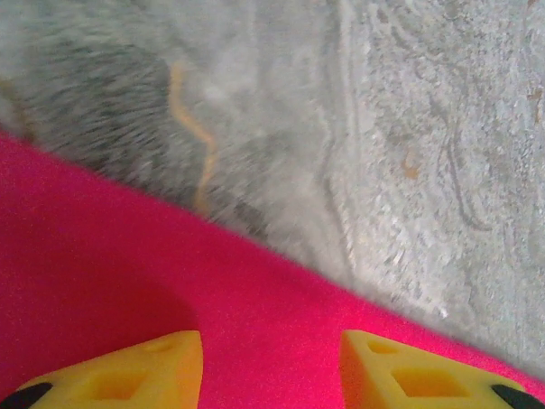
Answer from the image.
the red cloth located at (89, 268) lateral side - left
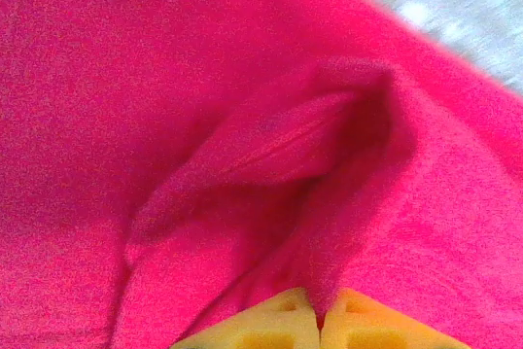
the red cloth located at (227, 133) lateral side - left
